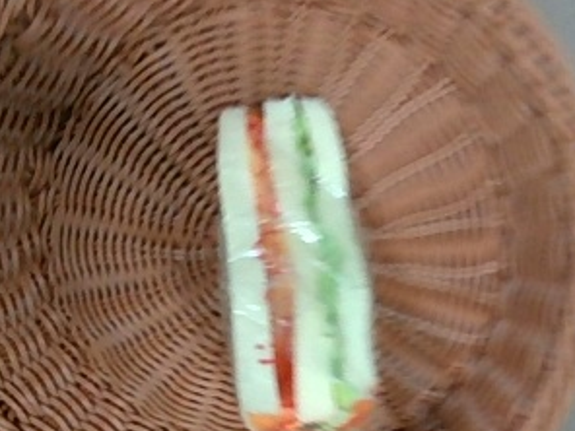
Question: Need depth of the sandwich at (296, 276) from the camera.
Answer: 27.3 centimetres.

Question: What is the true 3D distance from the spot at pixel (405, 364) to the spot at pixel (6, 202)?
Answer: 19.7 centimetres.

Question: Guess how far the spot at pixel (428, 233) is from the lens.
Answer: 33.8 centimetres.

